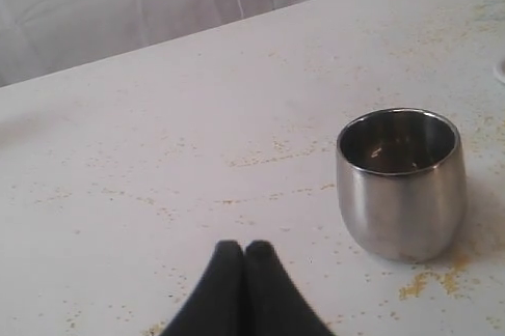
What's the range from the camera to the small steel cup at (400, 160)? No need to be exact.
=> approximately 13 inches
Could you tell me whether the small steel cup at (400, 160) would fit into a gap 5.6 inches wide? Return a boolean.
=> true
